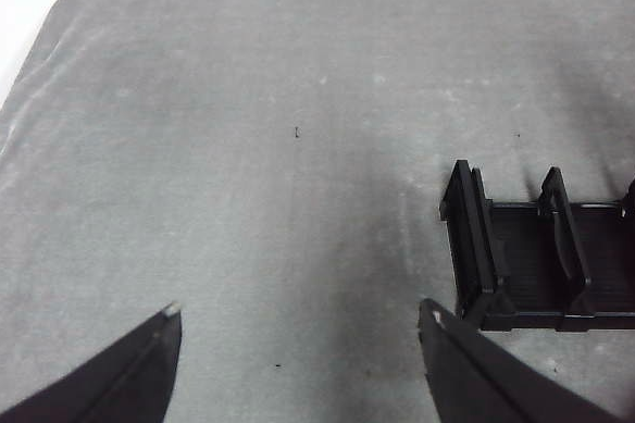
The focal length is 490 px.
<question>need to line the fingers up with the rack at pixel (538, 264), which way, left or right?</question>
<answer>right</answer>
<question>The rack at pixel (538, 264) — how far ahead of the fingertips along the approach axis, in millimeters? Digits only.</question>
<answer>282</answer>
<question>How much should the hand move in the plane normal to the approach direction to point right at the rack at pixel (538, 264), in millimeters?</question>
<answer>right: 206; down: 136</answer>
